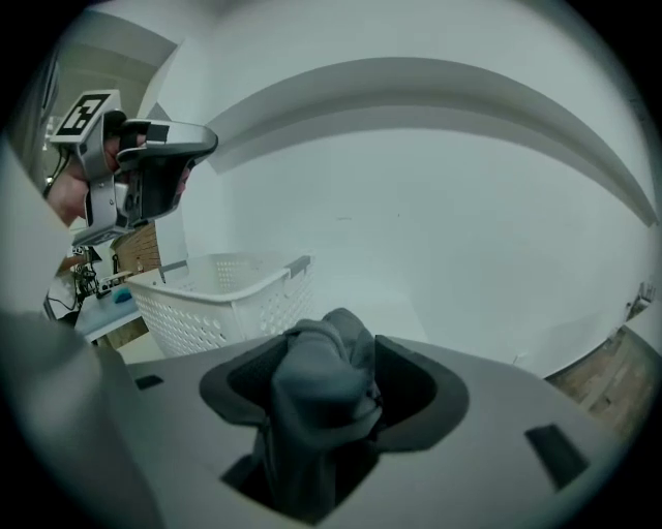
shallower of the point at 341,257 and the point at 251,257 ... the point at 251,257
lens-to-point at 465,298 distance ... 17.0 inches
farther-by the point at 430,337 vs the point at 323,126 ... 2.9 inches
the point at 317,248 observed depth ... 20.9 inches
distance from camera to the point at 382,256 ... 19.0 inches
dist the point at 251,257 to the point at 430,337 ... 25.9 inches
